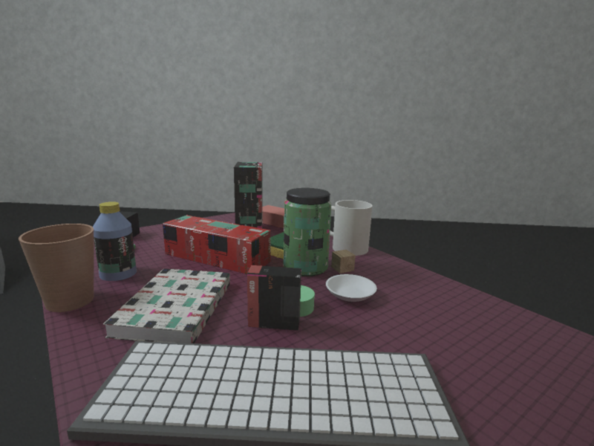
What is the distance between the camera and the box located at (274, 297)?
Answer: 479mm
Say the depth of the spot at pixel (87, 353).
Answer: 434mm
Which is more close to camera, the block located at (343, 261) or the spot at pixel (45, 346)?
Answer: the block located at (343, 261)
